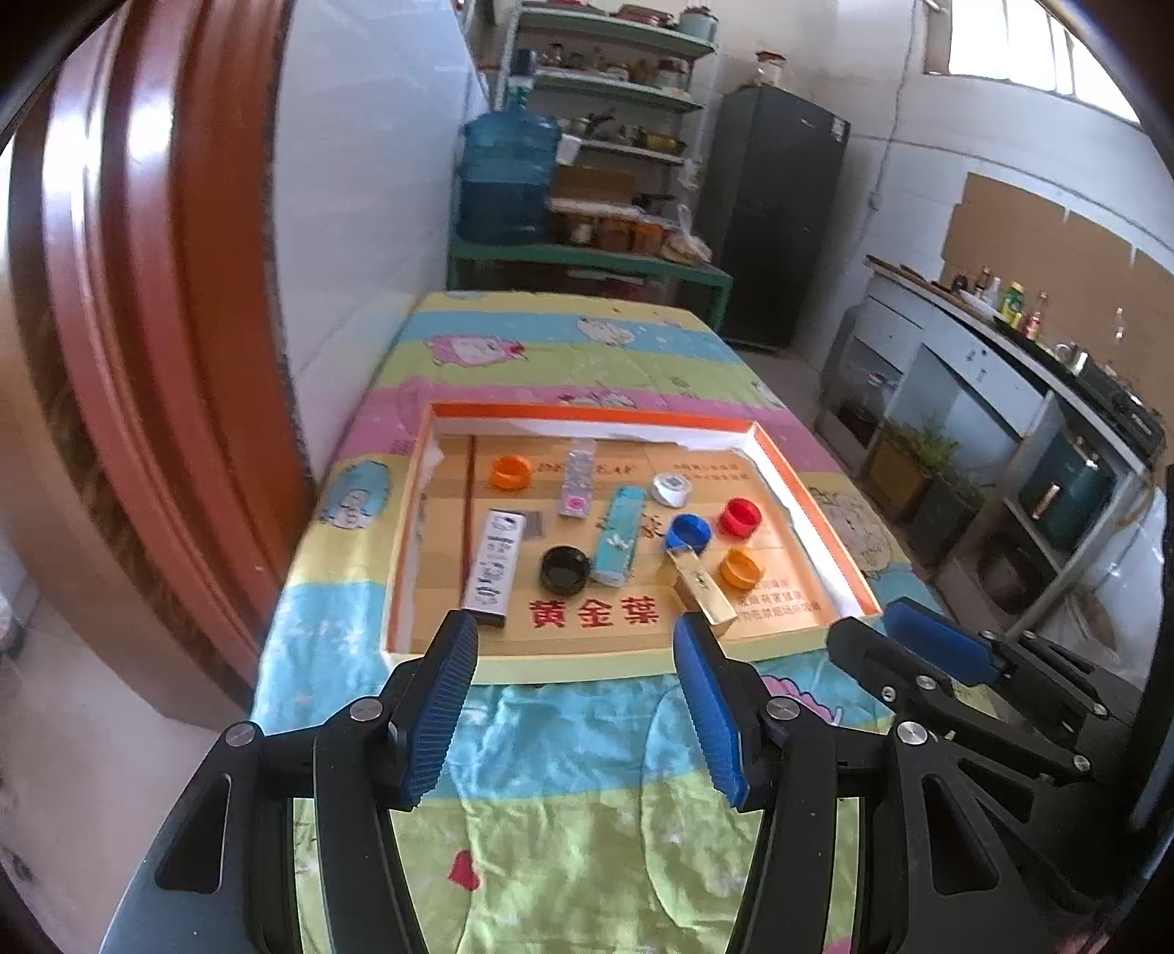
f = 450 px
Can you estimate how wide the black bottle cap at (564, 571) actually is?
30 millimetres

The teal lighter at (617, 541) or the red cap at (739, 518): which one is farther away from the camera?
The red cap

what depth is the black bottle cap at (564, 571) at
275 millimetres

